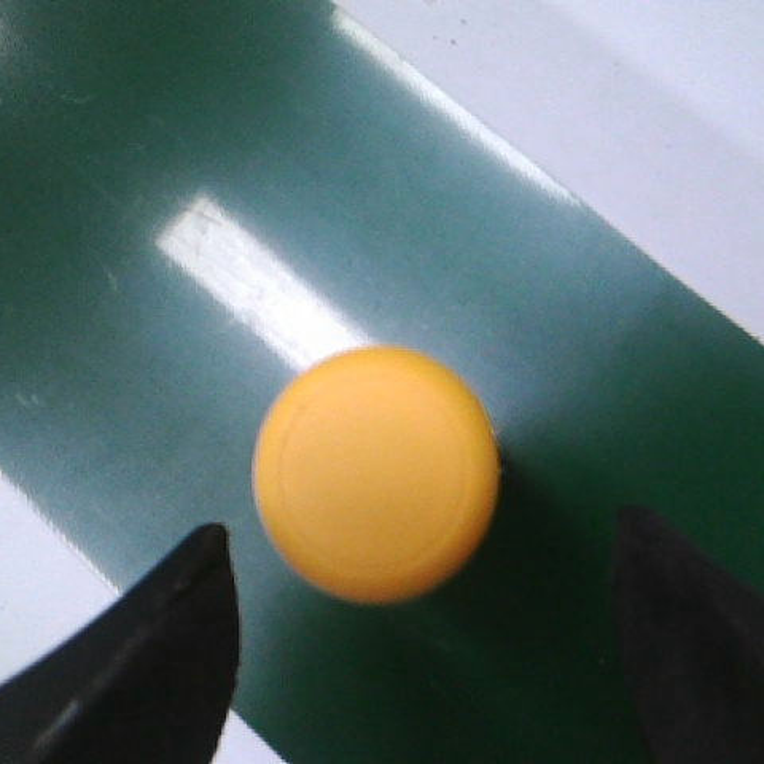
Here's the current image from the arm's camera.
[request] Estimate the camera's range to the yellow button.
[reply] 4.7 inches
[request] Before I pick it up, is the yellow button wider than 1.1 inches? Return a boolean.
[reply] True
